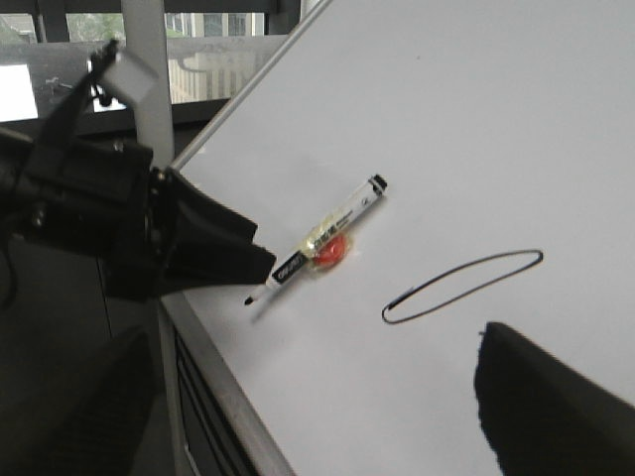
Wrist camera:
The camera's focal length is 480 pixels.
[request] Please identify which of the spot at pixel (51, 446) and the spot at pixel (392, 64) is nearest the camera. Use a full sentence.
[reply] Out of the spot at pixel (51, 446) and the spot at pixel (392, 64), closest to the camera is the spot at pixel (51, 446).
[request] How much distance lies between the spot at pixel (392, 64) and the spot at pixel (569, 48), point to point? I need it in inches. Use a full sentence.
[reply] The distance from the spot at pixel (392, 64) to the spot at pixel (569, 48) is 5.8 inches.
[request] Tell me how far into the scene the spot at pixel (325, 297) sits, measured from the camera. I need it in inches. Tell me briefly.
[reply] The depth of the spot at pixel (325, 297) is 13.9 inches.
[request] hey which is further back, the spot at pixel (514, 281) or the spot at pixel (569, 48)
Use a full sentence.
[reply] Checking the spot at pixel (514, 281) against the spot at pixel (569, 48), the farther from the camera turns out to be the spot at pixel (569, 48).
